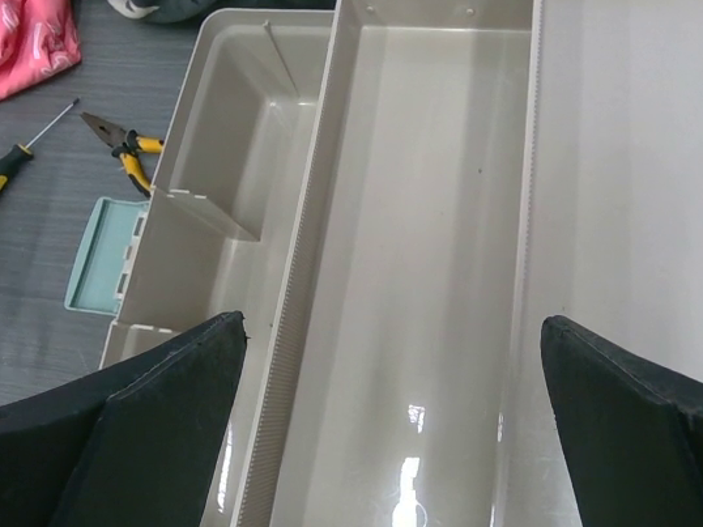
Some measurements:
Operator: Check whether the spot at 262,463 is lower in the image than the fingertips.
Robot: Yes.
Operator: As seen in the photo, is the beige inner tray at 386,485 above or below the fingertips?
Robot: Below.
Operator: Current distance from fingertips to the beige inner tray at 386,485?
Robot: About 6.6in.
